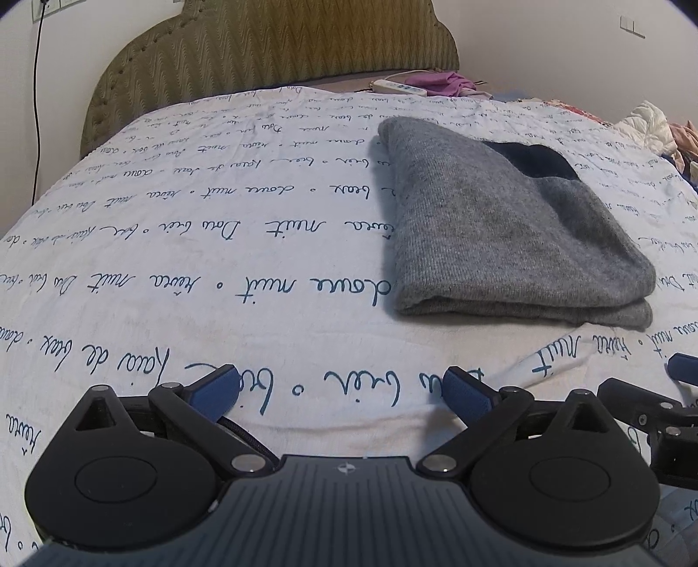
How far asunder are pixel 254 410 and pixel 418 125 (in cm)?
27.2

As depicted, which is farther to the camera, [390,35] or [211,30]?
[390,35]

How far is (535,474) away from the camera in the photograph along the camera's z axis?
0.05m

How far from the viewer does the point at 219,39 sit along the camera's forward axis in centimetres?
71.1

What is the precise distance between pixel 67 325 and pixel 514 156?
1.431 feet

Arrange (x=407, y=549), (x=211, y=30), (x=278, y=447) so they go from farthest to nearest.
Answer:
(x=211, y=30)
(x=278, y=447)
(x=407, y=549)

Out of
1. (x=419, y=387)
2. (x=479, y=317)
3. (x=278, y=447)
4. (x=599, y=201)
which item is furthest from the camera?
(x=599, y=201)

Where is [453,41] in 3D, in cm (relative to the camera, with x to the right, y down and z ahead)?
(69.7, -161.8, 153.6)

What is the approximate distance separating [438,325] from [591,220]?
6.50 inches

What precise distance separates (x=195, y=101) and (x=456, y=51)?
1.90 meters

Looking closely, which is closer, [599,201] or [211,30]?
[599,201]

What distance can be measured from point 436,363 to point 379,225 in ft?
0.41

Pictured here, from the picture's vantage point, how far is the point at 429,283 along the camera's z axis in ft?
0.53

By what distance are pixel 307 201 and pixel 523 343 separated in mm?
201

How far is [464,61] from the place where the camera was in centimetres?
166.6

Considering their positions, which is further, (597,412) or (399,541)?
(597,412)

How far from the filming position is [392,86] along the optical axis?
2.729 feet

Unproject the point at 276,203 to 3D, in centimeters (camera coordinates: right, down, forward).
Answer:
(-5.9, -7.7, 26.9)

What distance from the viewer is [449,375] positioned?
12.8cm

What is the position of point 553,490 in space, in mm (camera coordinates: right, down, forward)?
(42, 39, 46)

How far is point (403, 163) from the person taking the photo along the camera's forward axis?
24.3 centimetres

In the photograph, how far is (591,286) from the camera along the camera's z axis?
0.16 meters

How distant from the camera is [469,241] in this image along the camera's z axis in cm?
18.3
